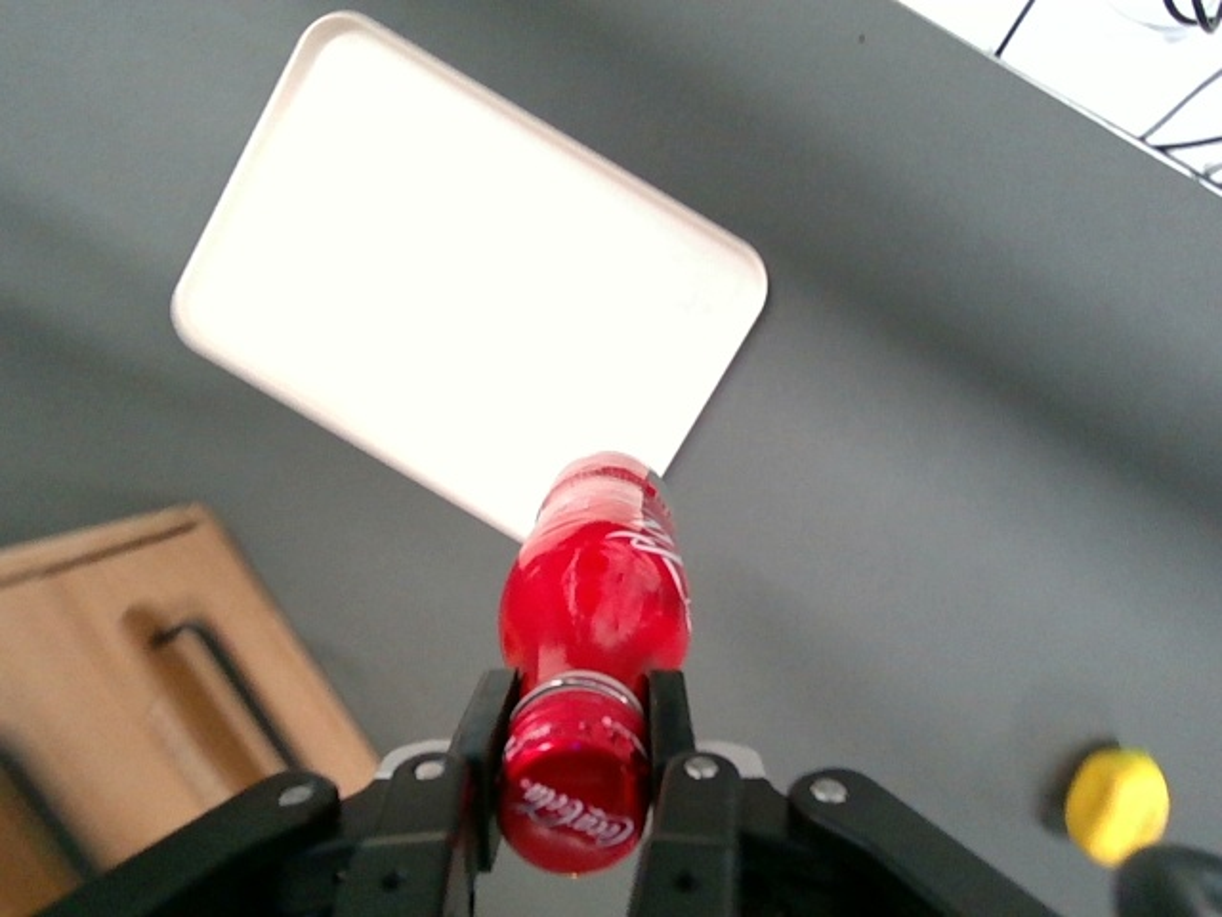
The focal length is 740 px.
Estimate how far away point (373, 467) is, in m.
0.56
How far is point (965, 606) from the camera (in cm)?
56.2
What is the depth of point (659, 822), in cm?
9.2
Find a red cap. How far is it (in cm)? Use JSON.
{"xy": [575, 774], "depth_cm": 11.8}
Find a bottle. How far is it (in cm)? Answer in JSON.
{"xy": [596, 587], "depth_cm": 16.4}
